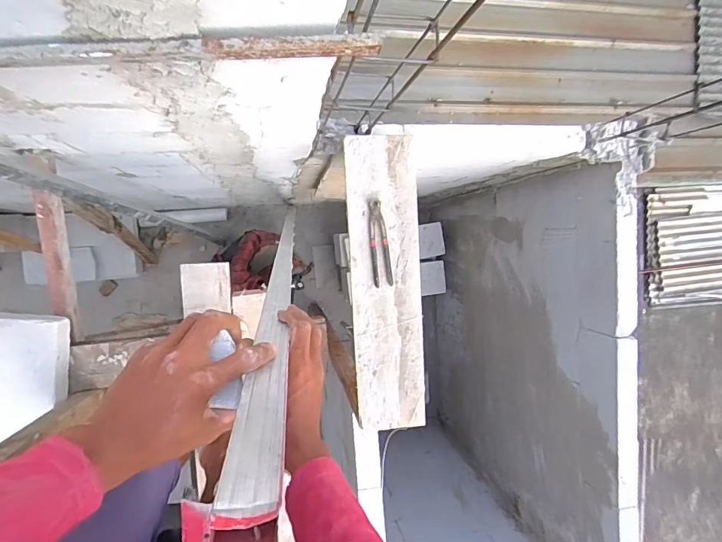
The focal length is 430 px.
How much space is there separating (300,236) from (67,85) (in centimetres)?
223.9

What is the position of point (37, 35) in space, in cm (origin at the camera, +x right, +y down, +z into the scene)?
(-38.9, -28.4, 51.0)

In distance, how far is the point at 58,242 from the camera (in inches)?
43.06

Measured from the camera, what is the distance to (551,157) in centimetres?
151.2

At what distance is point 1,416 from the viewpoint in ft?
3.161

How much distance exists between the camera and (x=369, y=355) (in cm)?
112.1

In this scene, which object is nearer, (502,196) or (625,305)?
(625,305)

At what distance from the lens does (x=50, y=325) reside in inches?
38.88

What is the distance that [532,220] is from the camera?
1886 mm

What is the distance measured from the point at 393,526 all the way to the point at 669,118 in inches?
81.27

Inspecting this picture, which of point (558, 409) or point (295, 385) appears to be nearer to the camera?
point (295, 385)

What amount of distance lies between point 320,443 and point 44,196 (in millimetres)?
1016

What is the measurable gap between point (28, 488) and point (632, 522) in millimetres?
1862

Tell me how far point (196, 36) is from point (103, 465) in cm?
48.3

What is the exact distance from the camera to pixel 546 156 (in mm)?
1509

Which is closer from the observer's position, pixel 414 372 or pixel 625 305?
pixel 414 372

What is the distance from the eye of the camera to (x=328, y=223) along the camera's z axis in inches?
112.63

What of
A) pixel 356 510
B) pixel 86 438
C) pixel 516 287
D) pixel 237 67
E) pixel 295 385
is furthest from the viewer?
pixel 516 287

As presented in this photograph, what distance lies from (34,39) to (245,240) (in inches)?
78.11

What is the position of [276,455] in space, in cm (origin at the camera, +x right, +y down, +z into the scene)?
(-5.1, 11.1, 25.9)

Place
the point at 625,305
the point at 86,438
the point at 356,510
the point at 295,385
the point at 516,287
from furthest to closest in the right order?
1. the point at 516,287
2. the point at 625,305
3. the point at 295,385
4. the point at 356,510
5. the point at 86,438

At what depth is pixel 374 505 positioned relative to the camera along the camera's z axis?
130.2cm

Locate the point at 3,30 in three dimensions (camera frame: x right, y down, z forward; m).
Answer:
(-0.426, -0.286, 0.504)
